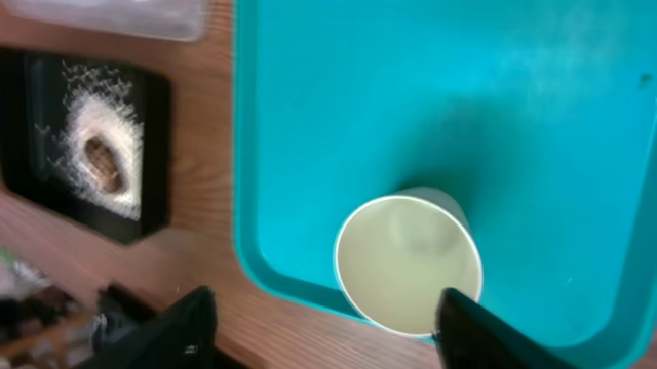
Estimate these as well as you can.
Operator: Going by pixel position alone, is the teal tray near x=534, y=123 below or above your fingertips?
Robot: above
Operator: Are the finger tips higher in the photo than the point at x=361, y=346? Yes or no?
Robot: yes
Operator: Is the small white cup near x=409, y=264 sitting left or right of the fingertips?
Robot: right
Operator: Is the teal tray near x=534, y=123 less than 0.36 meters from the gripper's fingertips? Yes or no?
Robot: yes
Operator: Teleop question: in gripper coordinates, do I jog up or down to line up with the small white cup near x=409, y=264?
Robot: down
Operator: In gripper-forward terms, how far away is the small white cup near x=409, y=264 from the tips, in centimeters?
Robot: 11.7 centimeters
